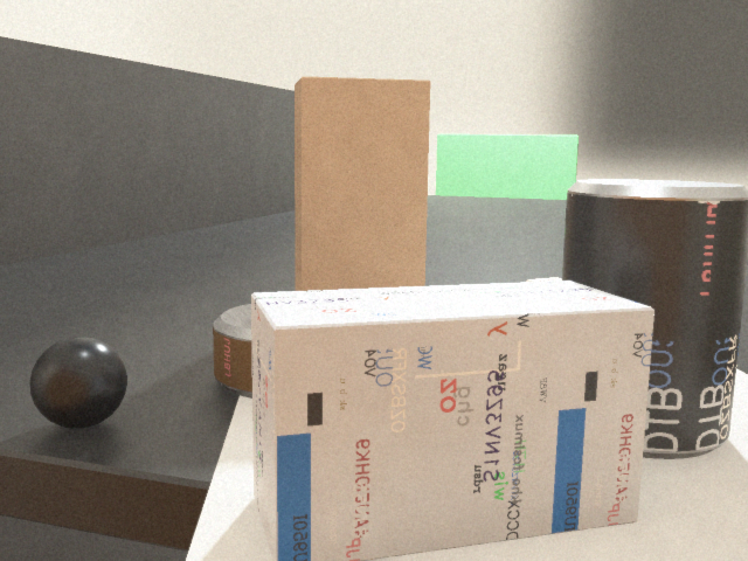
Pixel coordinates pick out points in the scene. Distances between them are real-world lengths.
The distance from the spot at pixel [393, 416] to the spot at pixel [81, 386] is 156 mm.
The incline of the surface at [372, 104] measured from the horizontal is 90°.
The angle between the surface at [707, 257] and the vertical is 0°.
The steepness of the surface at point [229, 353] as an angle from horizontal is 90°.
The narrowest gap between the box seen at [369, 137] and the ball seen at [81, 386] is 189 mm.
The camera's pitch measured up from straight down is 80°.
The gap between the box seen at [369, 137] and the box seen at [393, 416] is 245 mm.
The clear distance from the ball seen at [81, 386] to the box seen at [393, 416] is 90 mm.
